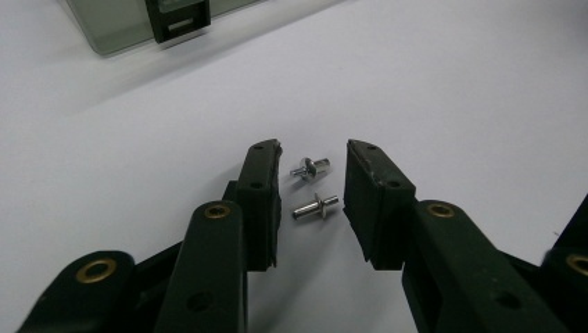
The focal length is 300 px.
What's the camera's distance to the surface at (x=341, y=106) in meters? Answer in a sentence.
That's 0.141 meters.
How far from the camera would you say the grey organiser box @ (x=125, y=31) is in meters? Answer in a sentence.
The depth is 0.128 meters.
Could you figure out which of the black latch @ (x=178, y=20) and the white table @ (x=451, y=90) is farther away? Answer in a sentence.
The white table is the more distant one.
